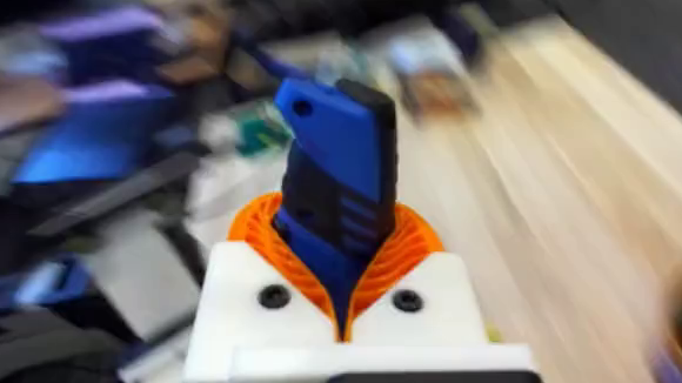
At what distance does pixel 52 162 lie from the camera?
3.149 ft

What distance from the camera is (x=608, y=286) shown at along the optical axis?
48.1 cm

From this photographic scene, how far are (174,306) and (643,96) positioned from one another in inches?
28.83

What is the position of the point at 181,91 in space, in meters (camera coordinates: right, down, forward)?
(-0.392, -0.248, 1.049)

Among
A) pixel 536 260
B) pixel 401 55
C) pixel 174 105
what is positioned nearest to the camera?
pixel 536 260

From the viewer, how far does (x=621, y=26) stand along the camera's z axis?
2173 mm

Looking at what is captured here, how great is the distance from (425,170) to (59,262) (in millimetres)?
493

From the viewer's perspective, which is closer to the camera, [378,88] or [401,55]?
[378,88]

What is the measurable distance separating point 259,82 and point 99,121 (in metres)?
0.400

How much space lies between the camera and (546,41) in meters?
0.850

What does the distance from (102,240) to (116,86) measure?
2.858 feet

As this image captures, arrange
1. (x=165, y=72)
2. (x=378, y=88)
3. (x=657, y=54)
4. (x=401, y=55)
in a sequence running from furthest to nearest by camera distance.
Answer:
(x=657, y=54) > (x=165, y=72) > (x=401, y=55) > (x=378, y=88)

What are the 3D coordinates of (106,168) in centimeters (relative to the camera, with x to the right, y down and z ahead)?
(-49.1, -4.8, 89.1)

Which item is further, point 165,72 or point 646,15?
point 646,15

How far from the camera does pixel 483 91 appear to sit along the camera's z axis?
78.5 centimetres

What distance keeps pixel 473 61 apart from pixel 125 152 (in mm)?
745

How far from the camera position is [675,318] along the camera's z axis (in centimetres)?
43.7

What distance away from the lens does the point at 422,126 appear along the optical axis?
0.754m

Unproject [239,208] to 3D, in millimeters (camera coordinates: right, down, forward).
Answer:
(-170, 28, 716)

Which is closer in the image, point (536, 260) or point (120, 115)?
point (536, 260)

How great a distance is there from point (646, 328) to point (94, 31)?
1.170 meters

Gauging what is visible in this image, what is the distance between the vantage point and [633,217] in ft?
1.746

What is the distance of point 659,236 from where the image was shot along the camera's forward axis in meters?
0.508
